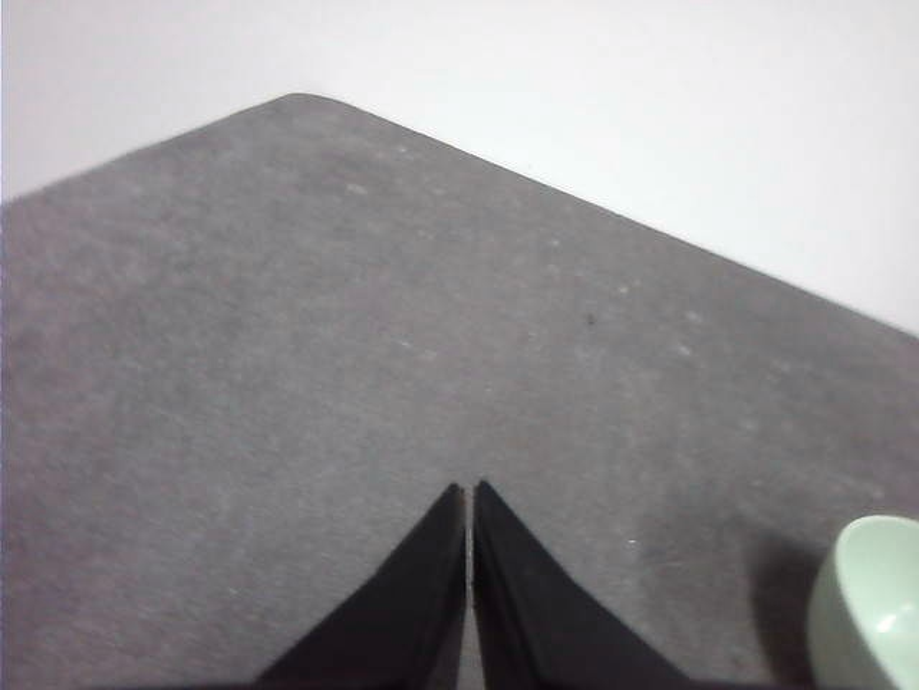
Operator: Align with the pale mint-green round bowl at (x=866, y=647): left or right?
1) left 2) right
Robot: 2
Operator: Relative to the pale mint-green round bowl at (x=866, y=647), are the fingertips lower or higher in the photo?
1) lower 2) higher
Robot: 2
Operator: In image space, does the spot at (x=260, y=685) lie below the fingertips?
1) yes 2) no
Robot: 1
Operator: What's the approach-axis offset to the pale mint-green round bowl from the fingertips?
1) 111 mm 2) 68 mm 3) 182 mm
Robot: 2
